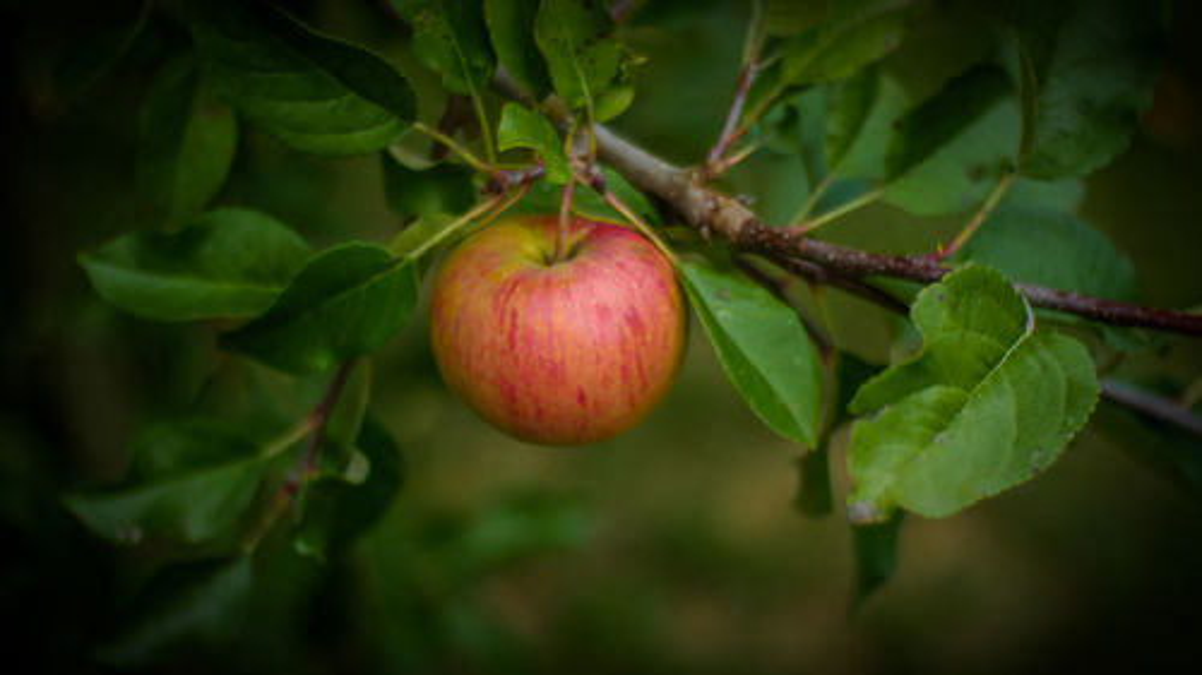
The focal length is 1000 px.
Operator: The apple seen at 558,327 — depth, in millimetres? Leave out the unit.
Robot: 285
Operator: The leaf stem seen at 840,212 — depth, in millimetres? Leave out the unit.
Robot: 317
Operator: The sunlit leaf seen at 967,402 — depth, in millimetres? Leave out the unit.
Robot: 249
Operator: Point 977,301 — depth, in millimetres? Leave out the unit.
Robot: 255
